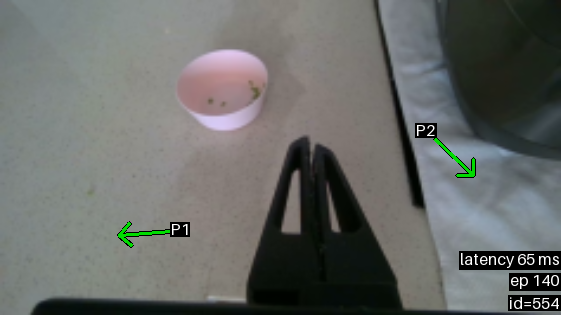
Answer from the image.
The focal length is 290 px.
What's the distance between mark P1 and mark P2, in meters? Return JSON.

{"estimate_m": 0.40}

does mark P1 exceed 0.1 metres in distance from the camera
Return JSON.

{"estimate": true}

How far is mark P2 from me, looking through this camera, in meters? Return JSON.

{"estimate_m": 0.32}

